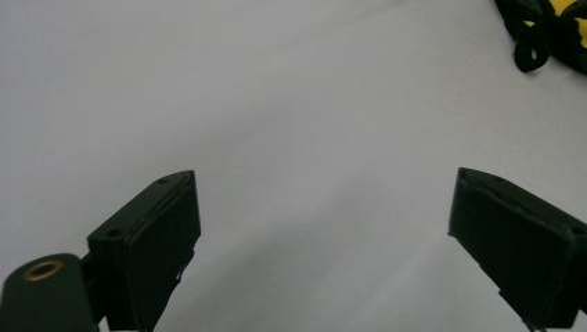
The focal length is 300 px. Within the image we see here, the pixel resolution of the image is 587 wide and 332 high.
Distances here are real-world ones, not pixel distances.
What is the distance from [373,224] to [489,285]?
0.180ft

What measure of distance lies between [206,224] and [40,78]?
0.15 metres

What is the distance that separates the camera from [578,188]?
16.1cm

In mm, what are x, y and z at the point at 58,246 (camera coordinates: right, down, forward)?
(-100, 35, 127)

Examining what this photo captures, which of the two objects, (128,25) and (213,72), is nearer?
(213,72)

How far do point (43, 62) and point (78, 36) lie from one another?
0.105 feet

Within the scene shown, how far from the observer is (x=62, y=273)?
58 mm

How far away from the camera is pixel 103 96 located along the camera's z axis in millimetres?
179

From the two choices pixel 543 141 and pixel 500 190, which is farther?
pixel 543 141

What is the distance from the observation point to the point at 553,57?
231 millimetres

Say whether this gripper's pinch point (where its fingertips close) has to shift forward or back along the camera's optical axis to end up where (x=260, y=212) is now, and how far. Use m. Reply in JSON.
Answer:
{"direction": "forward", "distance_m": 0.030}

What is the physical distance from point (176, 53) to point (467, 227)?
200 mm

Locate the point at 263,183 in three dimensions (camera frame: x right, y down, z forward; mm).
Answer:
(-14, 9, 151)

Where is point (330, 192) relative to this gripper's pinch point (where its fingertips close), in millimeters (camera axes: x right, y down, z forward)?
(8, 7, 38)

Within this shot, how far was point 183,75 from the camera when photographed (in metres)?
0.19

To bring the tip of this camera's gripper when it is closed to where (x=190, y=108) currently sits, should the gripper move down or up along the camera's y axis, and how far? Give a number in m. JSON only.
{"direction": "up", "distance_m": 0.040}

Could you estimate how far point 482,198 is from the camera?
0.08 m

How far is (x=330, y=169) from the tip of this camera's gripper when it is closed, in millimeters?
47

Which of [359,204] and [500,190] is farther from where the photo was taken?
[359,204]

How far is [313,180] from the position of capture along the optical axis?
154mm

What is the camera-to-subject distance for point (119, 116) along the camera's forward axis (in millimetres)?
170

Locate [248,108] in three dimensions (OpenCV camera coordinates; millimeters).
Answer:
(-26, -34, 180)

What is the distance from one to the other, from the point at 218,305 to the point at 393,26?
0.23m

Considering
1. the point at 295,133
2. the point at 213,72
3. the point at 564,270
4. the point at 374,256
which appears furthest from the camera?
the point at 213,72

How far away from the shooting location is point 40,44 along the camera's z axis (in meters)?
0.20

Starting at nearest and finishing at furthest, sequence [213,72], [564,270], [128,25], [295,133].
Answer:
1. [564,270]
2. [295,133]
3. [213,72]
4. [128,25]
